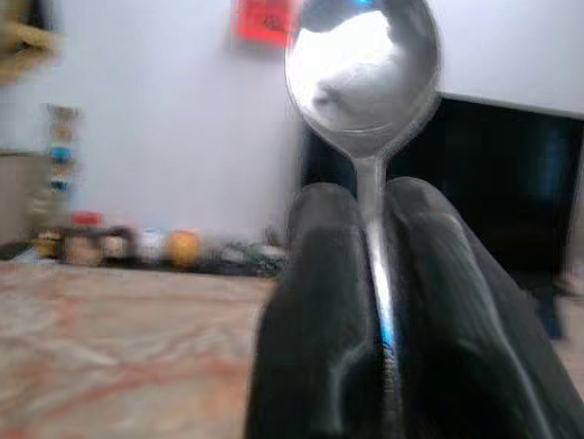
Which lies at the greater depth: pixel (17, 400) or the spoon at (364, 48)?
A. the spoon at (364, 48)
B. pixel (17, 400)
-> B
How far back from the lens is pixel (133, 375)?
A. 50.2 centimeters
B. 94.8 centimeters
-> A
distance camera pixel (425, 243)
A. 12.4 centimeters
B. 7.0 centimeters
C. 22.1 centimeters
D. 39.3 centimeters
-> B
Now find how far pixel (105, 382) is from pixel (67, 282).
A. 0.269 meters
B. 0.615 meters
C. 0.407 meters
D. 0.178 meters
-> C
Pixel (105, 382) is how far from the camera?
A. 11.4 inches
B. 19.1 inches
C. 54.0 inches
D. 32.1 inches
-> B
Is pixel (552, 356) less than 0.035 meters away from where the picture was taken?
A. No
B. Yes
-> A
